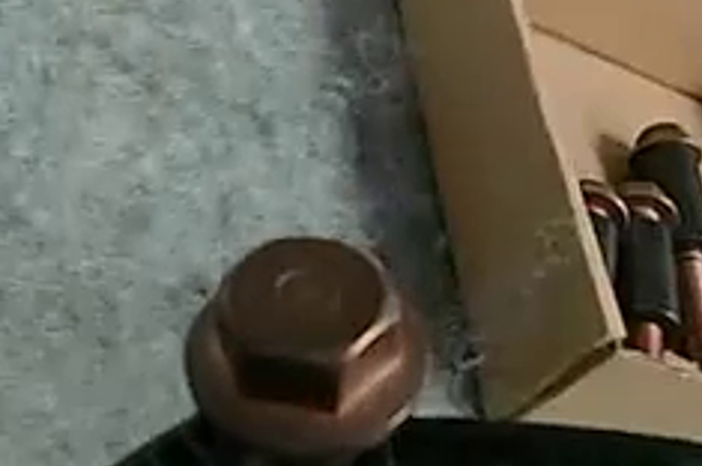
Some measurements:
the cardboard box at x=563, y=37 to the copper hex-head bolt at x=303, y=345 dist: 0.33m
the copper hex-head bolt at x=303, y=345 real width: 0.02m
